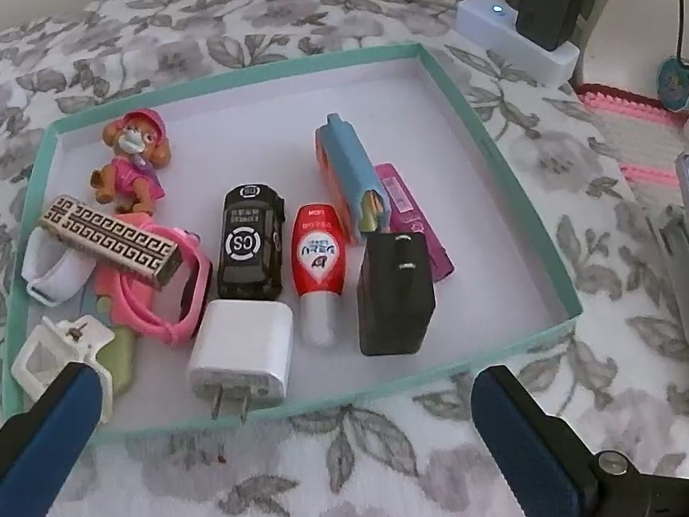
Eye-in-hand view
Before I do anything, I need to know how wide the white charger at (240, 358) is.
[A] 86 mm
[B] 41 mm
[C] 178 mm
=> B
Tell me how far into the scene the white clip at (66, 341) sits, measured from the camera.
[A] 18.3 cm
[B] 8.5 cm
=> A
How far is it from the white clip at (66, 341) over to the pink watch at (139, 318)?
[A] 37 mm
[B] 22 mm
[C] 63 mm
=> A
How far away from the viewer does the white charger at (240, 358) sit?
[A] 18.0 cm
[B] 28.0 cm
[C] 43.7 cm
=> A
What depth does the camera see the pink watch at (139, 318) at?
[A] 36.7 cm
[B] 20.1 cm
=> B
